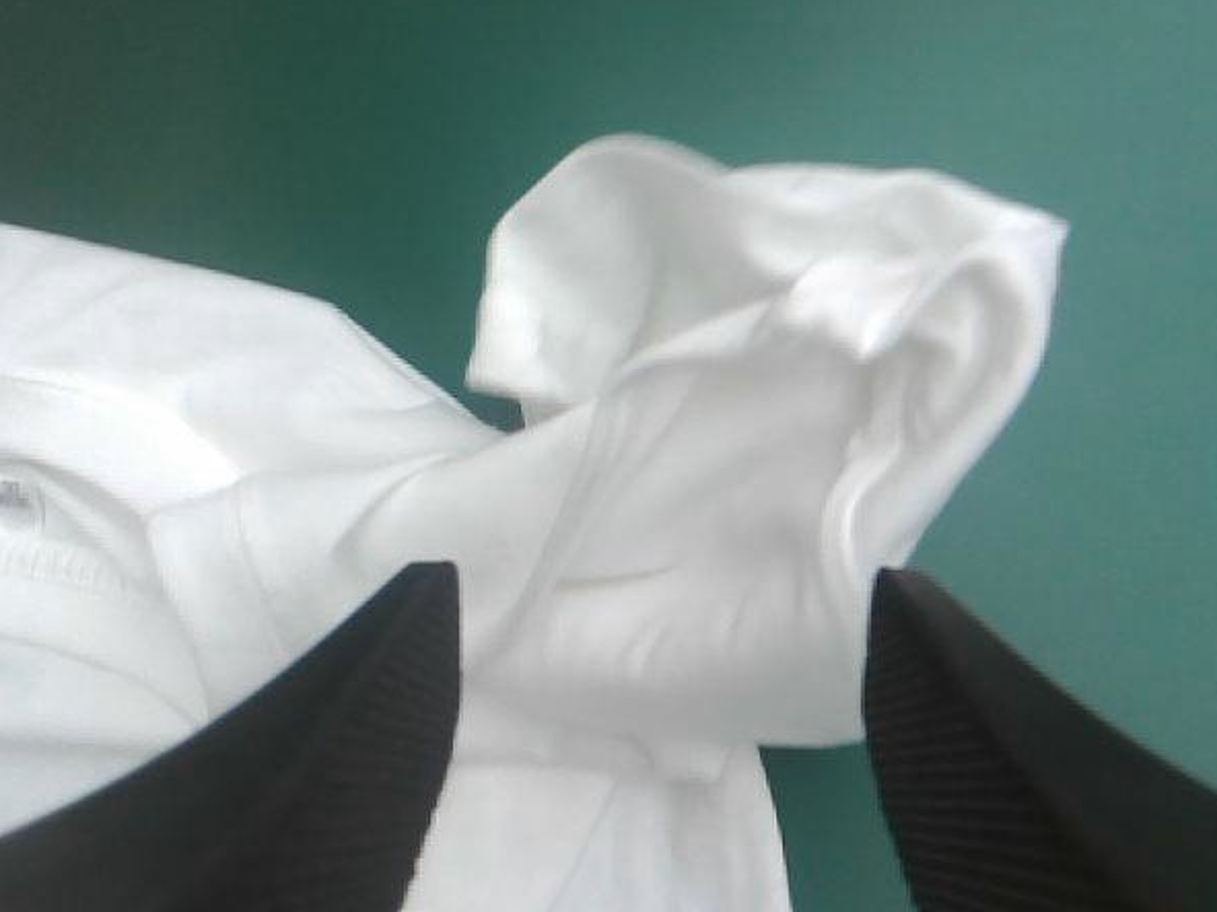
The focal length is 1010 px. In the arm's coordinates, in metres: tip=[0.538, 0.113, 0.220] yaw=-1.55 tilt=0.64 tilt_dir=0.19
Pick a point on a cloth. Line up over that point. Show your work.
Cloth: at (762, 365)
Spot straight below the gripper: (712, 643)
Offset right in the image: about 0.011 m
Offset up in the image: about 0.059 m
Image right, in the arm's axes = (cos(yaw), sin(yaw)) = (cos(-1.55), sin(-1.55)) = (0.021, -1.000)
Image up, in the arm's axes = (-sin(yaw), cos(yaw)) = (1.000, 0.021)
Move = offset right * image right + offset up * image up = 0.011 * (0.021, -1.000) + 0.059 * (1.000, 0.021) = (0.059, -0.010) m
Goal = tip + move = (0.538, 0.113) + (0.059, -0.010) = (0.597, 0.103) m
Distance to move = sqrt(0.059^2 + (-0.010)^2) = 0.060 m
Lined up to begin with (within 0.02 m)? 0.060 >= 0.02, so no
